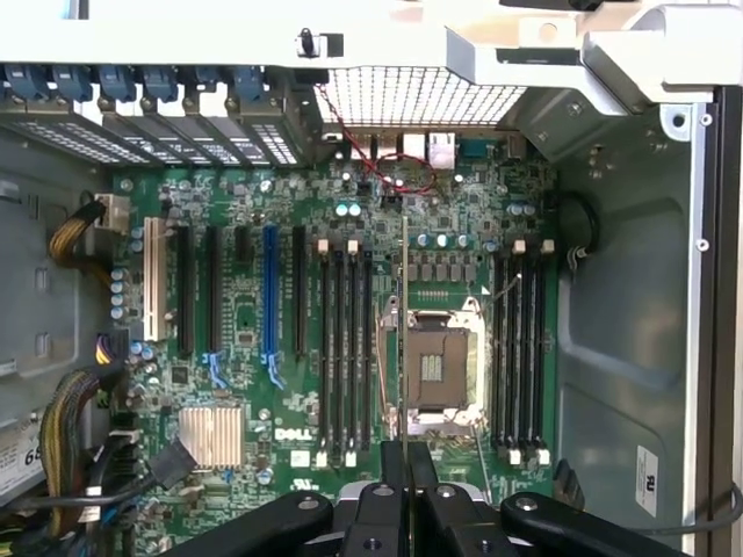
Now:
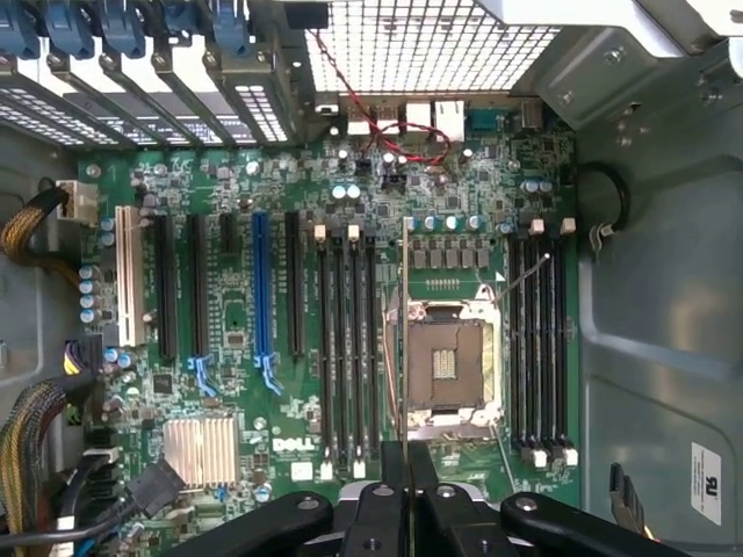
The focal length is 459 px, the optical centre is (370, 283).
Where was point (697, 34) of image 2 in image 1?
[636, 99]
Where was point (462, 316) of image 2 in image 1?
[449, 325]
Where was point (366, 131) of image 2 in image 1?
[367, 157]
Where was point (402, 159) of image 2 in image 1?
[399, 182]
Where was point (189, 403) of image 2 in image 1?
[202, 393]
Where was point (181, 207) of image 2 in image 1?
[202, 219]
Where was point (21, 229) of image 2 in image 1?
[67, 238]
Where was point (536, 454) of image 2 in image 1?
[512, 453]
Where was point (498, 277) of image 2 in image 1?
[484, 291]
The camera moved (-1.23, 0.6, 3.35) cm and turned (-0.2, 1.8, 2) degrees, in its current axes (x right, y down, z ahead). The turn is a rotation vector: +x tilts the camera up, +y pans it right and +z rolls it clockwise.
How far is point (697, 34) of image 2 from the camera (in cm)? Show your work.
Same point in image 1: (636, 99)
Lens distortion: small
Without the rotation = (636, 99) rotated by (0.2, -1.8, -2) degrees = (611, 92)
Parallax in x = 611 − 697 = -86 px
Pixels from centre = 611 − 370 = 241 px
Depth = (focal length × move right − pixels from centre × move ahead) / parallax = (459 × (-1.23) − 241 × 3.35) / (-86) = (-564.57 − 807.35) / (-86) = -1371.92 / (-86) = 16.0 cm
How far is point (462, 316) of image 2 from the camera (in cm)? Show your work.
Same point in image 1: (449, 325)
Lens distortion: small
Without the rotation = (449, 325) rotated by (0.2, -1.8, -2) degrees = (436, 321)
Parallax in x = 436 − 462 = -26 px
Pixels from centre = 436 − 370 = 66 px
Depth = (focal length × move right − pixels from centre × move ahead) / parallax = (459 × (-1.23) − 66 × 3.35) / (-26) = (-564.57 − 221.1) / (-26) = -785.67 / (-26) = 30.2 cm
